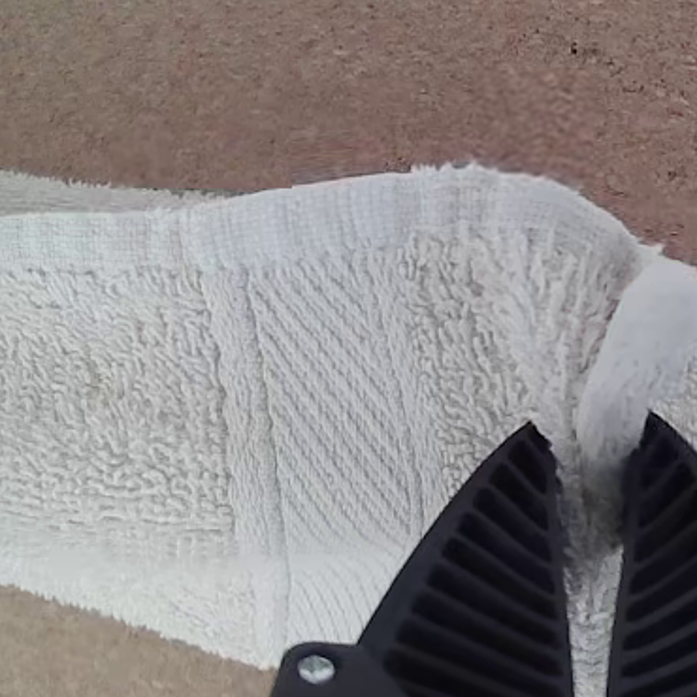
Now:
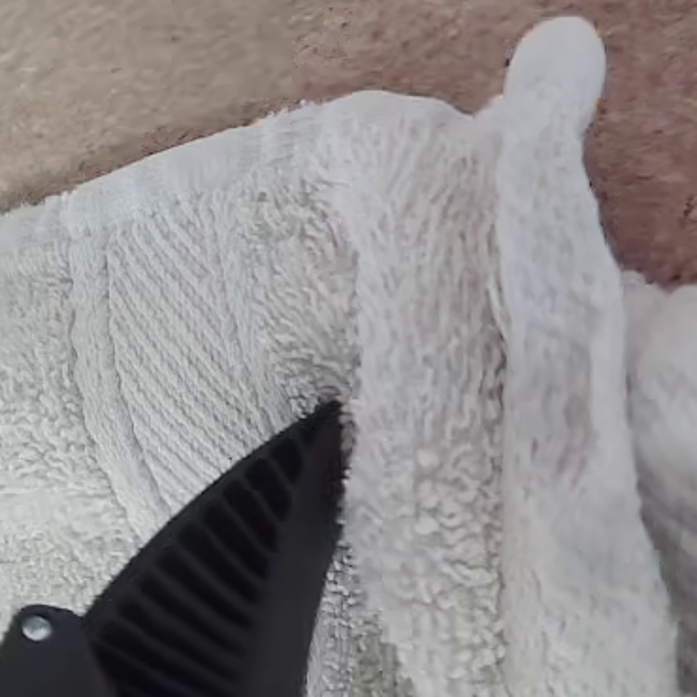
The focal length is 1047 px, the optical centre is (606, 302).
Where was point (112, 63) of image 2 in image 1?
[422, 90]
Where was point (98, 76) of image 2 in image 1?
[410, 95]
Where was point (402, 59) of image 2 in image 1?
[611, 155]
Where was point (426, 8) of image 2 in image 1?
[632, 132]
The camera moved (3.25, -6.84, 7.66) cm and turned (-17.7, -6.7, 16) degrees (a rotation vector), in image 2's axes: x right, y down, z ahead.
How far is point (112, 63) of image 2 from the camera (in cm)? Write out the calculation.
Match in image 1: (422, 90)
Lens distortion: too large to triangulate
Depth by eye ≈ 12.6 cm
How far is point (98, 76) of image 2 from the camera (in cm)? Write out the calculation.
Match in image 1: (410, 95)
Lens distortion: too large to triangulate
Depth by eye ≈ 12.6 cm
